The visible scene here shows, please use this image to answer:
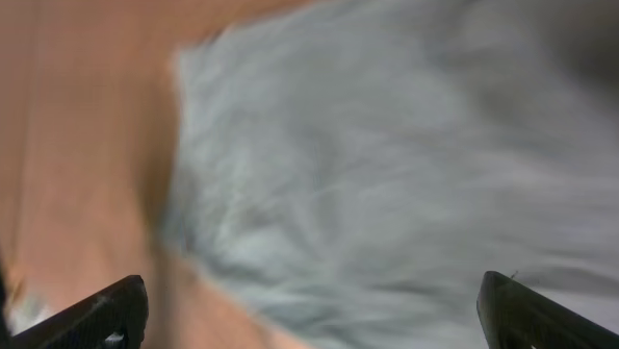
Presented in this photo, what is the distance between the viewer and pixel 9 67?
703 millimetres

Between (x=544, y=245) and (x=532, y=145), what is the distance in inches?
2.32

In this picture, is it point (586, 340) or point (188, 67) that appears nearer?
point (586, 340)

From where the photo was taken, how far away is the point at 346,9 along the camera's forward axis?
271 mm

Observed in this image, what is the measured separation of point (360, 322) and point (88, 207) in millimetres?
478

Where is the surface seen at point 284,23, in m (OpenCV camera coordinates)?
(-0.023, -0.137, 0.308)

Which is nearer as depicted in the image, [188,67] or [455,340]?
[455,340]

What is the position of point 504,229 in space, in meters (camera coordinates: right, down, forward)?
(0.120, 0.034, 0.206)

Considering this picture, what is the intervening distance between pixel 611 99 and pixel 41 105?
0.85 metres

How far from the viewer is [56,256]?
0.60 meters

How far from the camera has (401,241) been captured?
243 millimetres

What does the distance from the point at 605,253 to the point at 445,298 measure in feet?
0.30

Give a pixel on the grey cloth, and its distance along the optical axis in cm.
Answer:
(397, 148), 24.6 cm

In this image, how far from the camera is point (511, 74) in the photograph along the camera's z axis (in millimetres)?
205

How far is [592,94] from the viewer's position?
0.18 metres

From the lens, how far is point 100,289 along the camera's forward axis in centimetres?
50.8

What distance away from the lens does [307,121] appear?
0.957 feet
